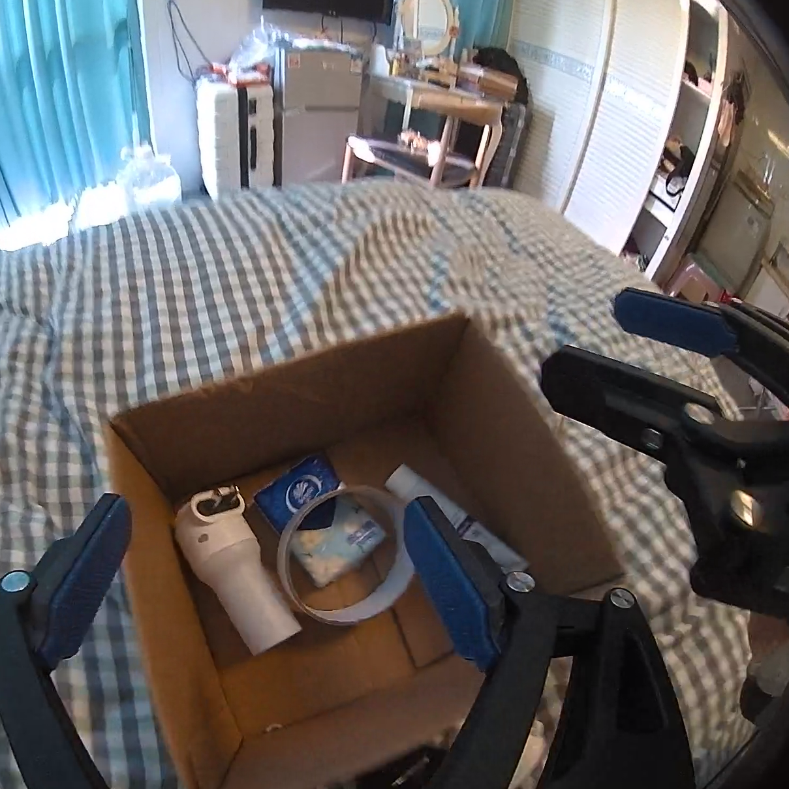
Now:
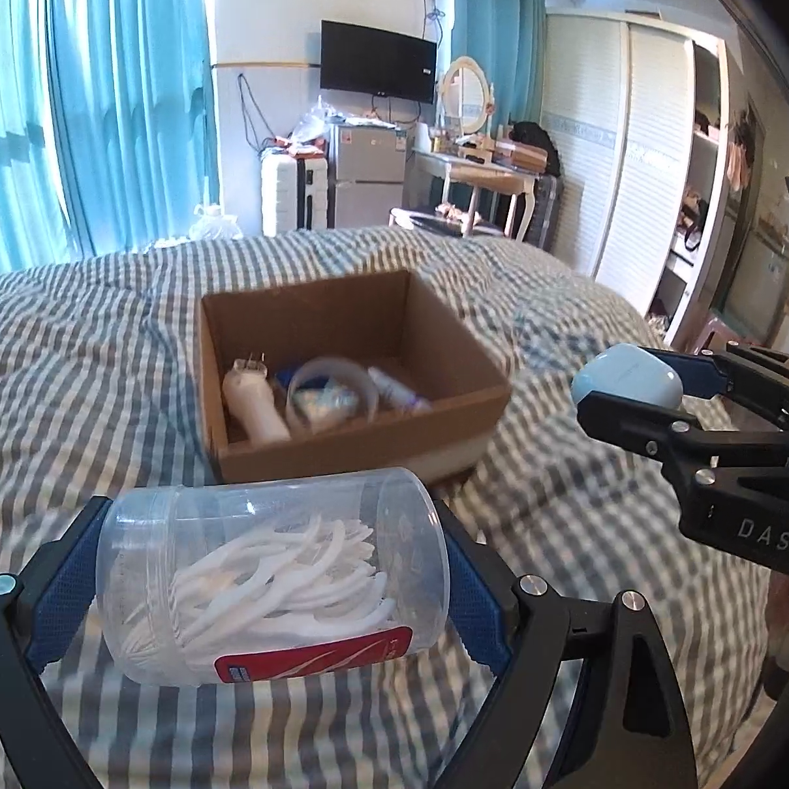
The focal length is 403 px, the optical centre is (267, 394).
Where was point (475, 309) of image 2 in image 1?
[509, 318]
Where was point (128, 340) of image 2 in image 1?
[25, 430]
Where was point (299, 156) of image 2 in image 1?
[240, 85]
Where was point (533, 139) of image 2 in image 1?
[501, 66]
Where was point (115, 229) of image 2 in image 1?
[37, 183]
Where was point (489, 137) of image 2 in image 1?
[452, 61]
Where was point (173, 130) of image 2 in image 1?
[95, 68]
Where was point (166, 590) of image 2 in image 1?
out of view
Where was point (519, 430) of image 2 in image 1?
hidden
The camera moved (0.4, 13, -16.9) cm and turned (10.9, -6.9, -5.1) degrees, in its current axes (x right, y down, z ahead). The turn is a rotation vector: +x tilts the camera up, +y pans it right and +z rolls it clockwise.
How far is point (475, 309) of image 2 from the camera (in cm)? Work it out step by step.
Same point in image 1: (509, 318)
Lens distortion: too large to triangulate
Depth by eye ≈ 50.2 cm
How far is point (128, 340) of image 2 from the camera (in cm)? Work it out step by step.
Same point in image 1: (25, 430)
Lens distortion: too large to triangulate
Depth by eye ≈ 46.3 cm
